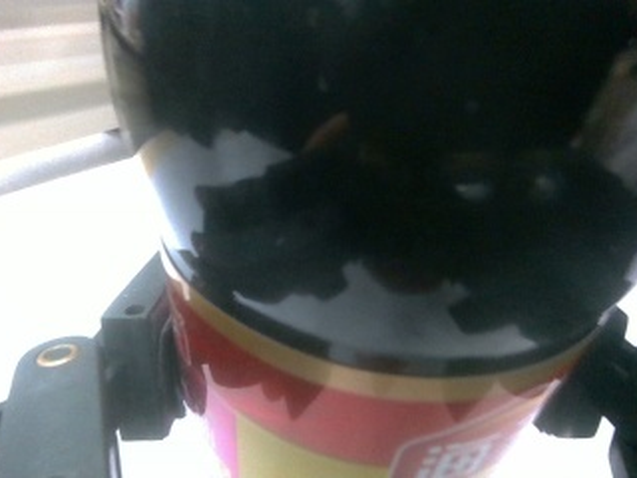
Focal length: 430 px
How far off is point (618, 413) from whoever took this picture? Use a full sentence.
Point (618, 413) is at a depth of 7.2 cm.
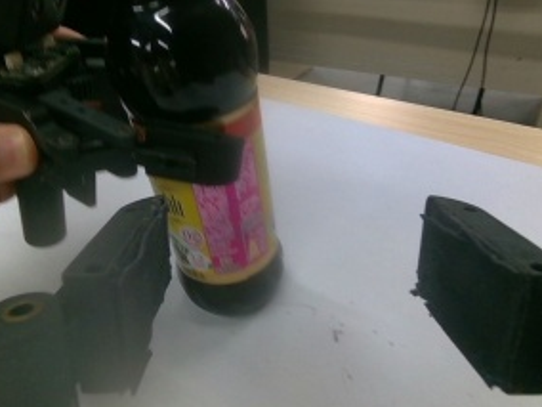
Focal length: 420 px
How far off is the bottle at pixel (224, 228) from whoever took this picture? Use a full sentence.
The bottle at pixel (224, 228) is at a depth of 20.3 cm.
